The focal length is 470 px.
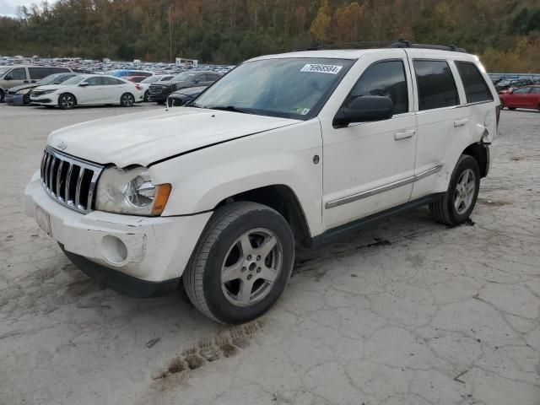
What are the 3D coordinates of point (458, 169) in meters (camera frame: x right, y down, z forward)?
(1.83, -0.32, 4.55)

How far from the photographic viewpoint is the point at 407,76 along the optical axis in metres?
3.92

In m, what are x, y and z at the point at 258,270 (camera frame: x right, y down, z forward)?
(-0.07, 0.44, 3.03)

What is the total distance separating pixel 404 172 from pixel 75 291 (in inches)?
109

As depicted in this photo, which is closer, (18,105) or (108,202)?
(108,202)

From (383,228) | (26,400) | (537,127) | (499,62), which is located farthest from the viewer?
(499,62)

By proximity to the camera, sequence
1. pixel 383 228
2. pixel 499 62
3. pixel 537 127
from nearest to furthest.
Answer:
1. pixel 383 228
2. pixel 537 127
3. pixel 499 62

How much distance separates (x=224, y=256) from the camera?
8.97ft

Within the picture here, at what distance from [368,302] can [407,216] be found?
2.18 metres

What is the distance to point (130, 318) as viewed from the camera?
10.2ft

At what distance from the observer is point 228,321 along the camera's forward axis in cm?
290

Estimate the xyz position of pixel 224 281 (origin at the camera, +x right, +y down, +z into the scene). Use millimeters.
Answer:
(-278, 477, 2826)

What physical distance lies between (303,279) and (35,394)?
6.48ft

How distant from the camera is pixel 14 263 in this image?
3.89m

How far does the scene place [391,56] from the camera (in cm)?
380

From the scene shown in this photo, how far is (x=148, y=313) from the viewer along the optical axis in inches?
126

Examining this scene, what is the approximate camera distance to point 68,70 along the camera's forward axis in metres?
22.2

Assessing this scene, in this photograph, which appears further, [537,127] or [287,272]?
[537,127]

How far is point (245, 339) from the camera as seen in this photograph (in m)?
2.88

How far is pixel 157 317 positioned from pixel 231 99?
1818mm

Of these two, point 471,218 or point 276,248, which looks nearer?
point 276,248

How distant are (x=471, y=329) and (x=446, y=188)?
179cm

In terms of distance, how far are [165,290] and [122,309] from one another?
0.79 m
